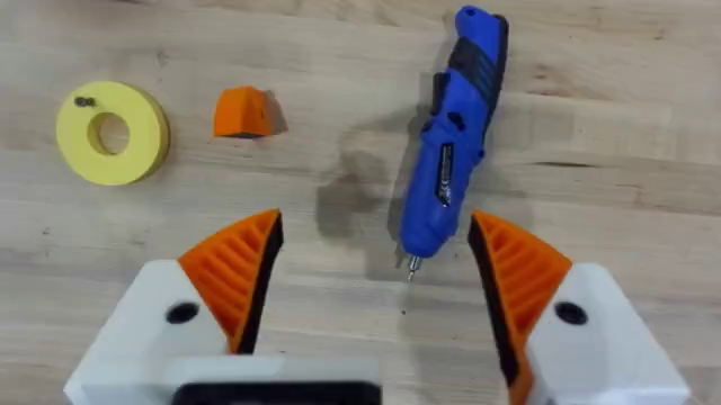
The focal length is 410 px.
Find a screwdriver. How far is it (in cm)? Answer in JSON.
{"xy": [466, 86], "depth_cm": 32.1}
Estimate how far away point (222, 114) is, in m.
0.29
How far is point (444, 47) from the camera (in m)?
0.35
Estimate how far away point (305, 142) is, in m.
0.36
